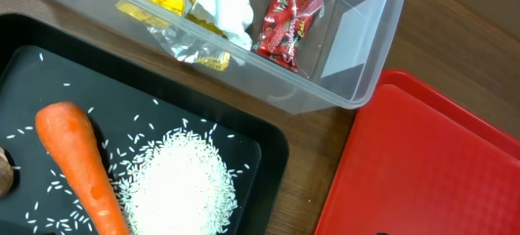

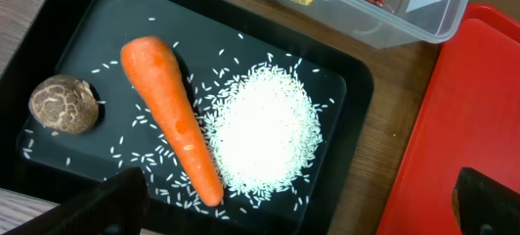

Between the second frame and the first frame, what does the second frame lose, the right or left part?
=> Right
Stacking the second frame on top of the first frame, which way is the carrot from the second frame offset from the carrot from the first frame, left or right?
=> Right
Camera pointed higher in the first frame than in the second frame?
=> Yes
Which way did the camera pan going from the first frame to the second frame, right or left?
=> Left
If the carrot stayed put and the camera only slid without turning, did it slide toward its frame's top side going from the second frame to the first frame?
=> Yes
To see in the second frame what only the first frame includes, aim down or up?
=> Up
